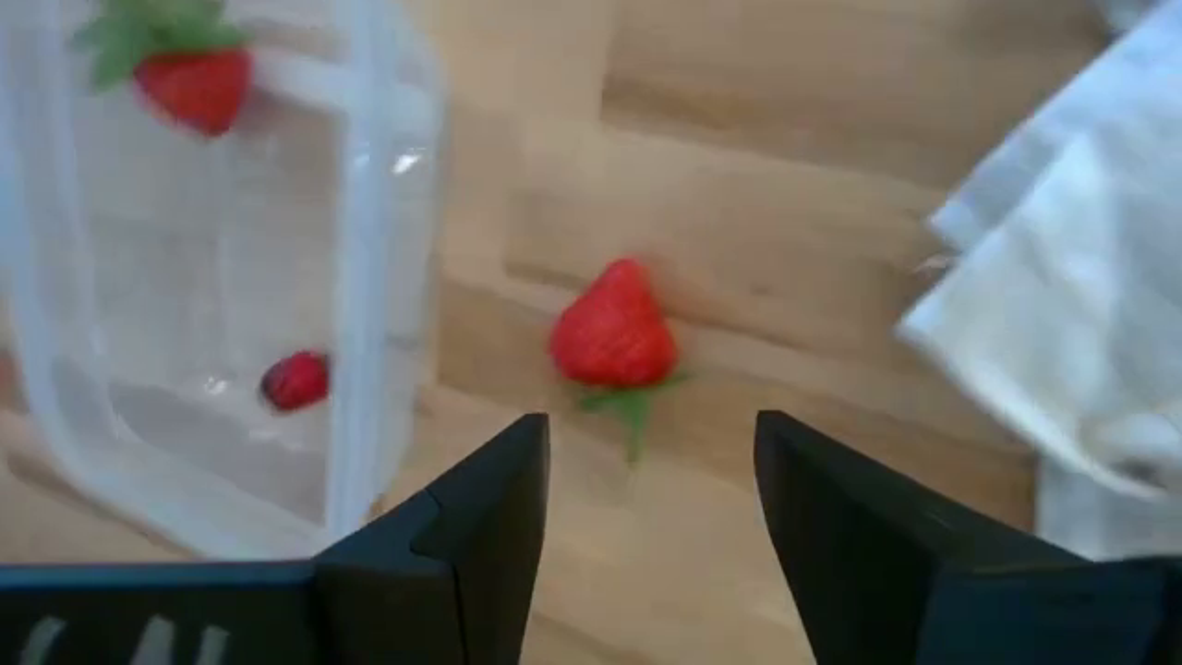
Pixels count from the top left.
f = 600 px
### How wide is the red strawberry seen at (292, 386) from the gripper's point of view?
2.3 cm.

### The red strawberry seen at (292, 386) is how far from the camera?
20.2 cm.

